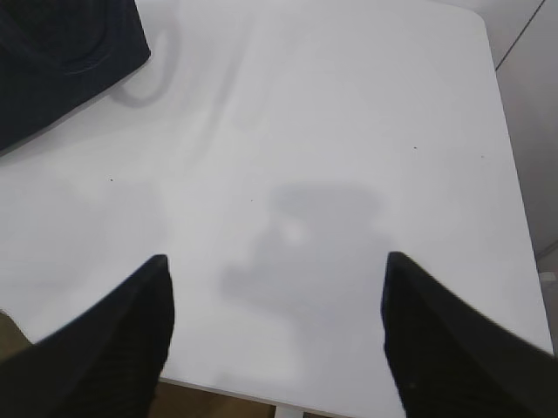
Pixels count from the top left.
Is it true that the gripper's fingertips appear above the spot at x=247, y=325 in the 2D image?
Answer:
yes
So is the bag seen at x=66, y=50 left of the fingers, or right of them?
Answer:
left
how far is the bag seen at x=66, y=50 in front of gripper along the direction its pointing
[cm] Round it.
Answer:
27 centimetres
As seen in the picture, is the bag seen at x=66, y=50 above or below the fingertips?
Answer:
above
